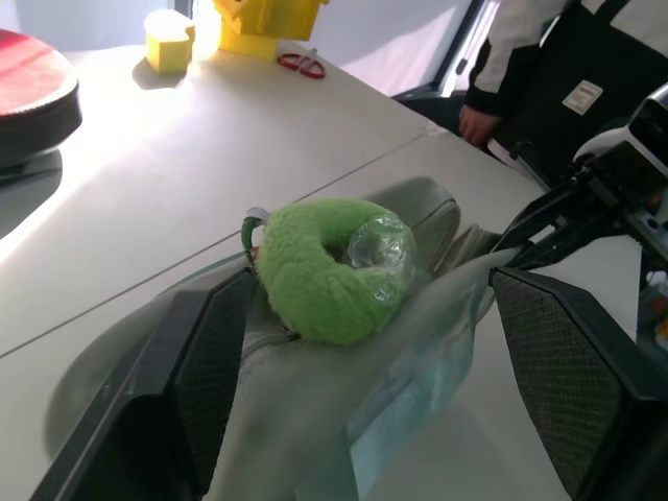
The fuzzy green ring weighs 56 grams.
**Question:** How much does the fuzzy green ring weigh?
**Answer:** 56 grams

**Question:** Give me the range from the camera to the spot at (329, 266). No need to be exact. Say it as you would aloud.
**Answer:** one hundred twenty-seven millimetres

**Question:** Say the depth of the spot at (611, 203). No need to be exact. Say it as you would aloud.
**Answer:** two hundred twenty-nine millimetres

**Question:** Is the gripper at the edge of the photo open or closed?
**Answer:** Open

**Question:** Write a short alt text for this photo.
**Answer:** A fuzzy green ring rests on a pale fabric bag on a white table, with a robot gripper in front.

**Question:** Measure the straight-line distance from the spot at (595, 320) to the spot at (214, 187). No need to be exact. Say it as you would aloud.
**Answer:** four hundred millimetres

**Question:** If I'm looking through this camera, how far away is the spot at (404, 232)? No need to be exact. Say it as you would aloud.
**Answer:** one hundred fifty millimetres

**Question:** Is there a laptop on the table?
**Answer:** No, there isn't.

